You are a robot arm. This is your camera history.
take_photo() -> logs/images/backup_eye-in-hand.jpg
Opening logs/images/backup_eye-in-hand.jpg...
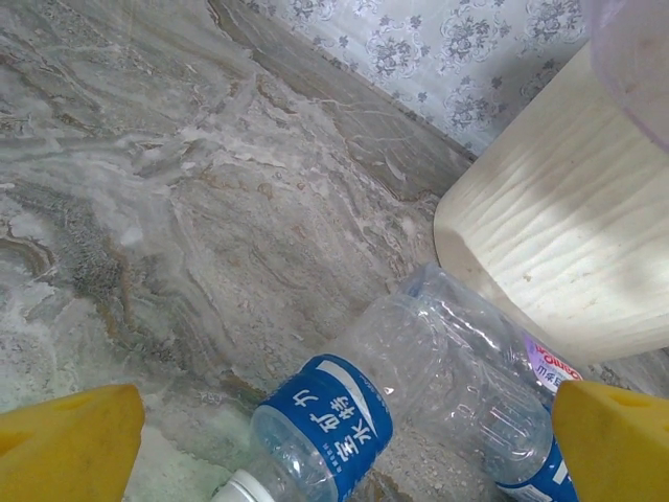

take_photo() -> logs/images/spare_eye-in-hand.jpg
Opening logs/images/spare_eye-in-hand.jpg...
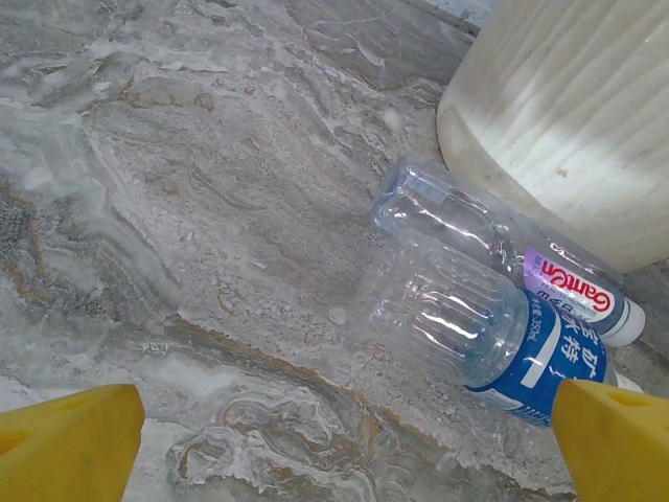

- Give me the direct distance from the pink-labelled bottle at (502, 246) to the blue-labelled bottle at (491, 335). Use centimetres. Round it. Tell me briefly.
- 6 centimeters
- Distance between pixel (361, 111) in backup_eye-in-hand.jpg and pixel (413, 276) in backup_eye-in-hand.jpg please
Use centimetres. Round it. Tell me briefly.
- Roughly 23 centimeters.
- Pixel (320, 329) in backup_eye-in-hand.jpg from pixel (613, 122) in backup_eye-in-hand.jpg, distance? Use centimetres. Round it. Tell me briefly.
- Approximately 23 centimeters.
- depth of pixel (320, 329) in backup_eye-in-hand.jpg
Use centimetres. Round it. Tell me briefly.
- Around 29 centimeters.
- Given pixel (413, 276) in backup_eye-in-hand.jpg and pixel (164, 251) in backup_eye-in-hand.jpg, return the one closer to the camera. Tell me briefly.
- Closer: pixel (164, 251) in backup_eye-in-hand.jpg
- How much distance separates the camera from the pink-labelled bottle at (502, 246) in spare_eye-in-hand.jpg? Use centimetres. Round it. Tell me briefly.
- That's 23 centimeters.
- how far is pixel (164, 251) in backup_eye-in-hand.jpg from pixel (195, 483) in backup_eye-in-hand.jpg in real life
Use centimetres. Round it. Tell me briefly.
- 14 centimeters
